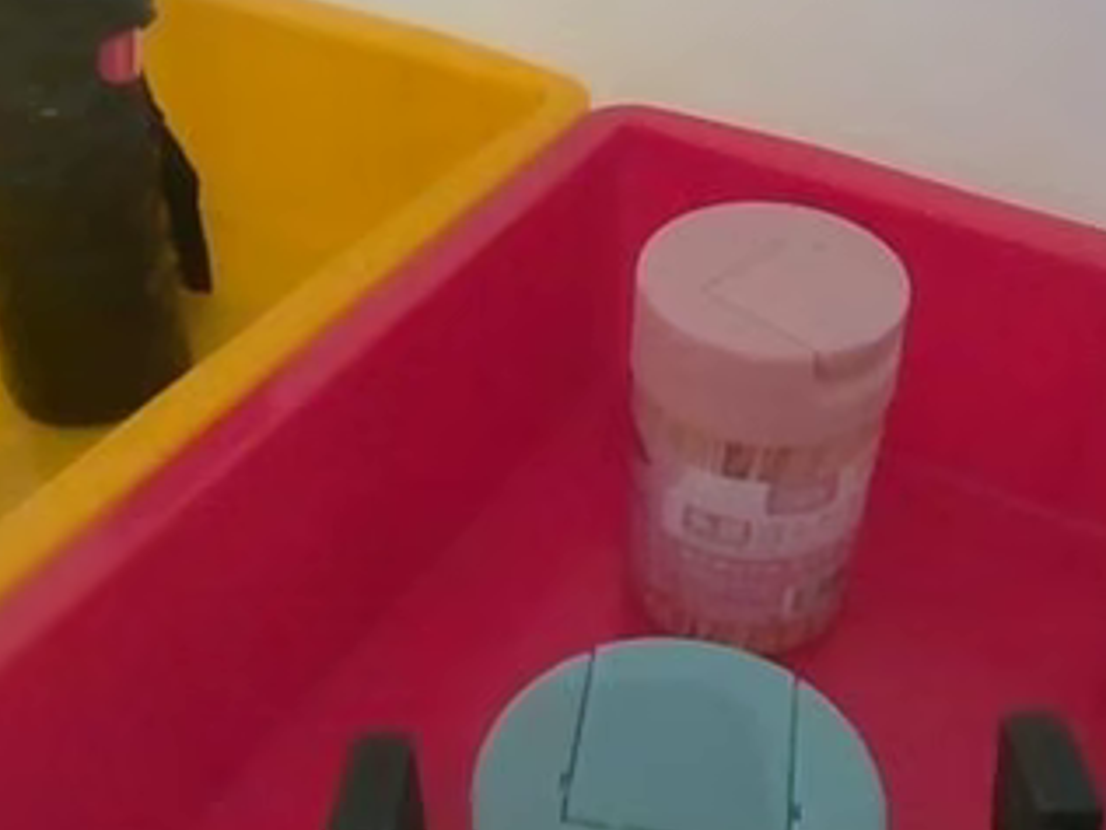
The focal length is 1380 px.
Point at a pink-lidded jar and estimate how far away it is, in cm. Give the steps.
Position in the image: (761, 422)
Edges: (633, 406), (879, 441)
Size in pixels = sqrt((879 - 633)**2 + (441 - 406)**2) = 248 px
Actual size ~ 4.6 cm
Depth = focal length * actual size / size in pixels = 1380 * 4.6 / 248 = 25.6 cm
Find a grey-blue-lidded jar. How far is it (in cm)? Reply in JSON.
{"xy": [677, 817], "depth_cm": 16.0}
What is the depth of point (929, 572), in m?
0.309
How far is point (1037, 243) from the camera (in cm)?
29.1
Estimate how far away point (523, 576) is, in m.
0.305
